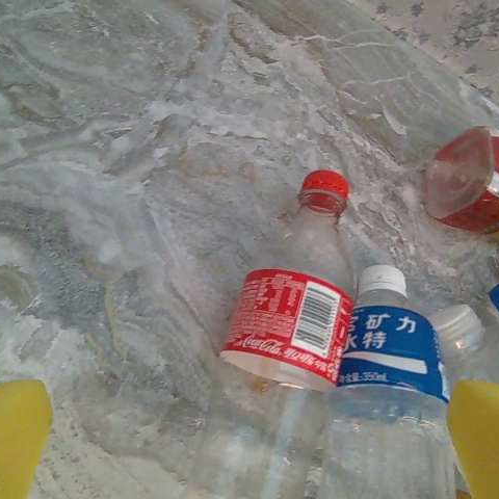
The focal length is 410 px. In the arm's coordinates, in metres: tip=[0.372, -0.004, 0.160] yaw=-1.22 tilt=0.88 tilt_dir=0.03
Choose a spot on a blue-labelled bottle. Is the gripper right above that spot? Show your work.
Blue-labelled bottle: at (388, 446)
Where the gripper would land: (154, 408)
Offset right in the image ~ 0.100 m
Offset up in the image ~ -0.017 m
Image right, in the arm's axes = (cos(yaw), sin(yaw)) = (cos(-1.22), sin(-1.22)) = (0.344, -0.939)
Image up, in the arm's axes = (-sin(yaw), cos(yaw)) = (0.939, 0.344)
Move = offset right * image right + offset up * image up = 0.100 * (0.344, -0.939) + (-0.017) * (0.939, 0.344) = (0.018, -0.100) m
Target = tip + move = (0.372, -0.004) + (0.018, -0.100) = (0.390, -0.104) m
Length of the move = sqrt(0.018**2 + (-0.100)**2) = 0.102 m
Lined up (within 0.02 m)? 0.102 >= 0.02, so no
